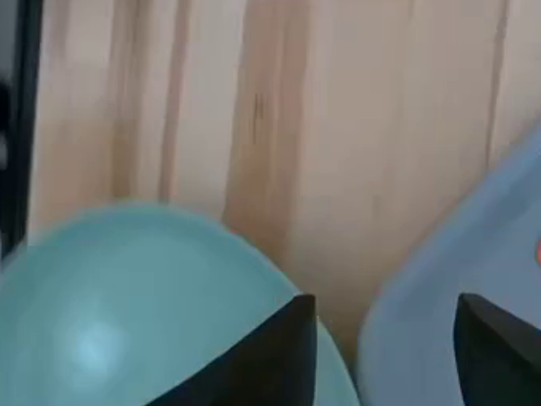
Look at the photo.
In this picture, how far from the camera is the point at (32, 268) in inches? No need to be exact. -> 12 in
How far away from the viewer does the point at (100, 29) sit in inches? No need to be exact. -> 13 in
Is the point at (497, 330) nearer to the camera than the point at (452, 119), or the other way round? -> the point at (497, 330)
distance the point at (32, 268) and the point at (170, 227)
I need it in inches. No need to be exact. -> 3 in
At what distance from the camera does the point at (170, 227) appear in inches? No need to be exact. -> 11 in
